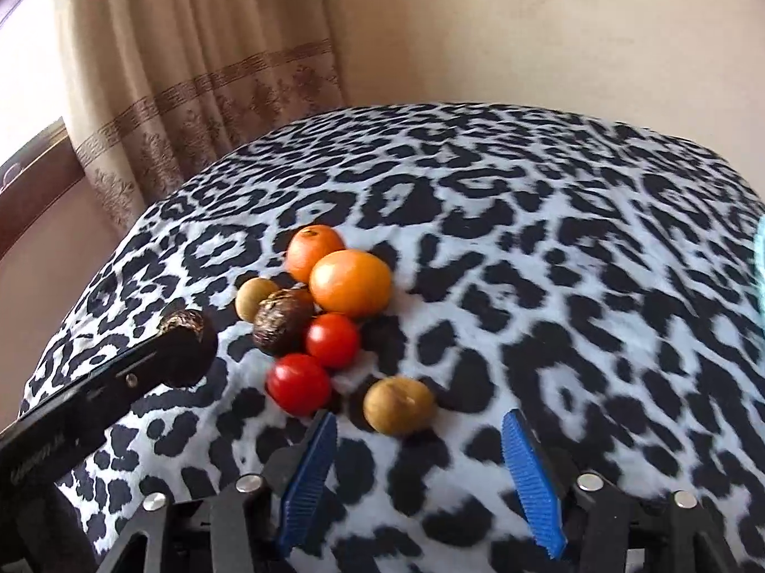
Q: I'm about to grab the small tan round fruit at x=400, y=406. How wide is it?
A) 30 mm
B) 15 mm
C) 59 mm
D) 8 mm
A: A)
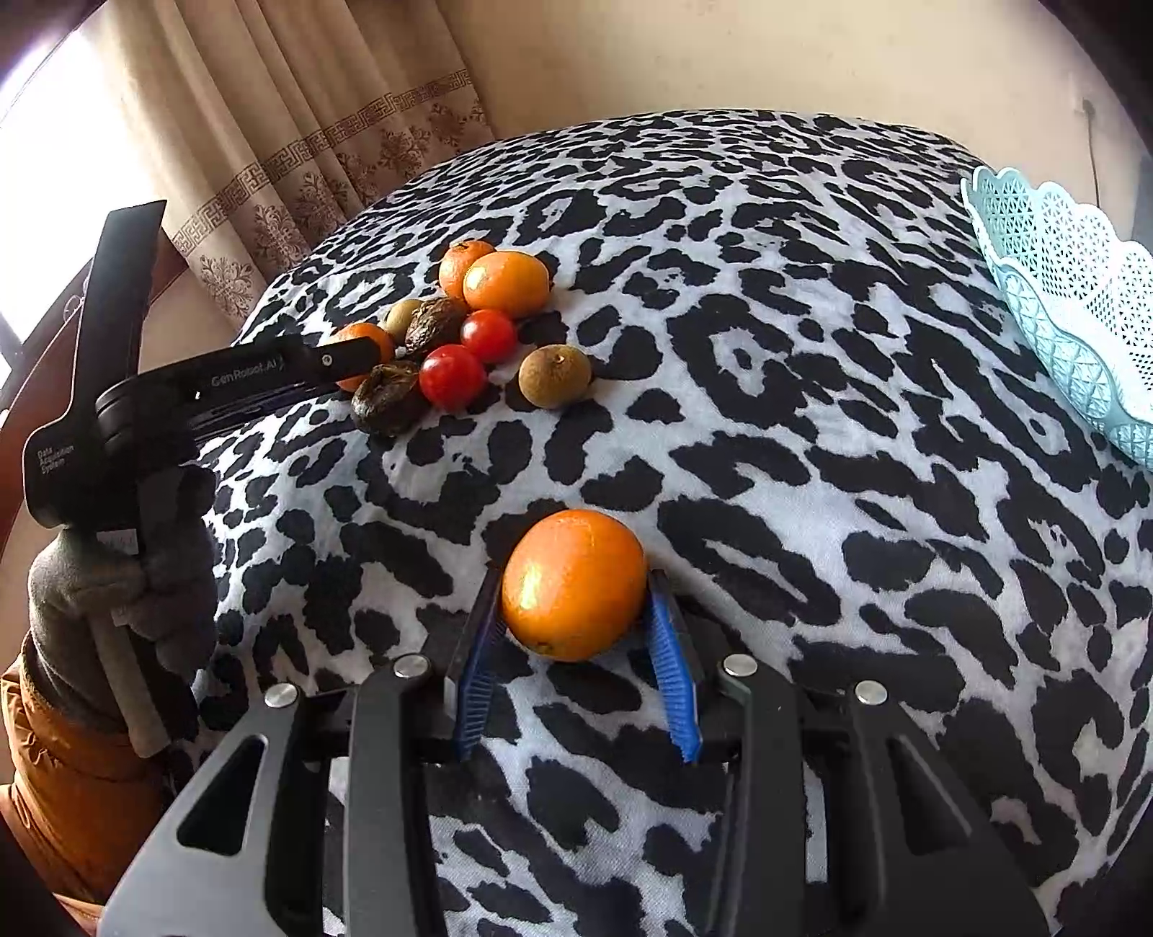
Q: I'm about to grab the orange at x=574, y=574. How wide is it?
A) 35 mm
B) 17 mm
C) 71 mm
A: A)
